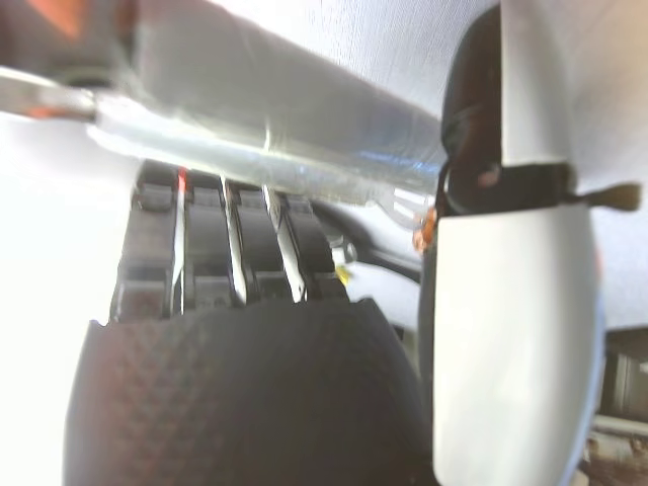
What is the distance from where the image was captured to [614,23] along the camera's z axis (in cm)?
10.9

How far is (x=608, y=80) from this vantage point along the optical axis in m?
0.128

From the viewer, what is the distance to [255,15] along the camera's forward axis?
0.150 meters

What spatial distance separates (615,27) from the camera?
4.34 inches

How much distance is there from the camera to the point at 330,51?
0.517 feet
